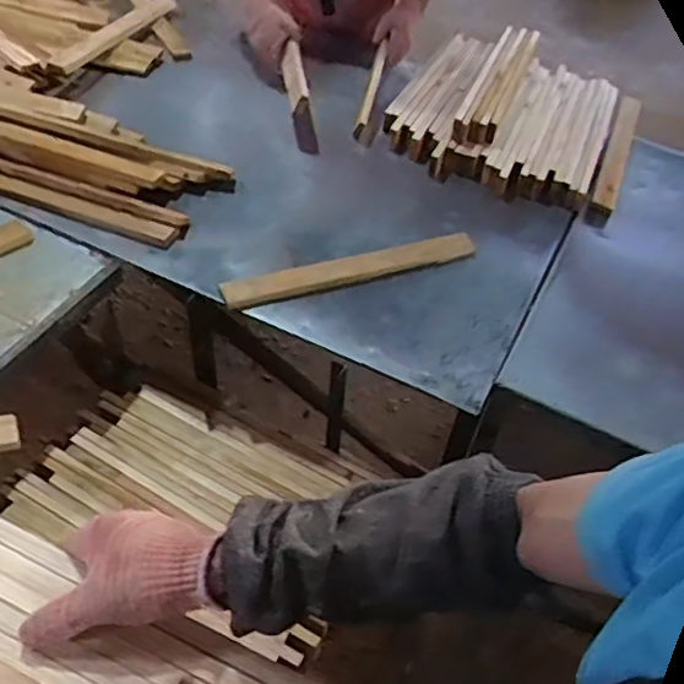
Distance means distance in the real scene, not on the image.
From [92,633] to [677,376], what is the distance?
1008 mm

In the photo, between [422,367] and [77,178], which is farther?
[77,178]

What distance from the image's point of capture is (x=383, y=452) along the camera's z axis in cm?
146.7

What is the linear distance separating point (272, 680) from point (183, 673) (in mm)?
63

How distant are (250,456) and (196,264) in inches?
13.60

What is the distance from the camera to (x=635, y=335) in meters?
1.237

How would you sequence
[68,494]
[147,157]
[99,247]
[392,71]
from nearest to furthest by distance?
[68,494], [99,247], [147,157], [392,71]

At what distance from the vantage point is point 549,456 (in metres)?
1.109

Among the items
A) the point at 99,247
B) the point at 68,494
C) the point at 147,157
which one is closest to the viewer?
the point at 68,494

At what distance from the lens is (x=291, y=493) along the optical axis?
3.913 feet

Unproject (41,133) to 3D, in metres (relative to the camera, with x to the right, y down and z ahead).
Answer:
(-0.574, -0.398, 1.374)

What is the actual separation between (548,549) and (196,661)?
0.260m

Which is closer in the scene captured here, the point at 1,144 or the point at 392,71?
the point at 1,144

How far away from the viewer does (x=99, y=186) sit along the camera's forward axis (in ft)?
4.343

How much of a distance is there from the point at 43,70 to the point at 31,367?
2.376 feet

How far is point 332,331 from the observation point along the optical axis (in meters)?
1.151

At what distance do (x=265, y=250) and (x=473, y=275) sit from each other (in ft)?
1.234

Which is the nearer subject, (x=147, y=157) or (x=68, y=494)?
(x=68, y=494)

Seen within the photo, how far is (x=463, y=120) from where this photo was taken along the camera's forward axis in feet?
4.955

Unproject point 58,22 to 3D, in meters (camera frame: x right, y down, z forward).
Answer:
(-0.679, -0.764, 1.724)

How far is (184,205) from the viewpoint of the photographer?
1.319 metres

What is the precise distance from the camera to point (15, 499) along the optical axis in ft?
3.564

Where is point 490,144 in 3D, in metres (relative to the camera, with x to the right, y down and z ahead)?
(0.314, -0.418, 1.522)
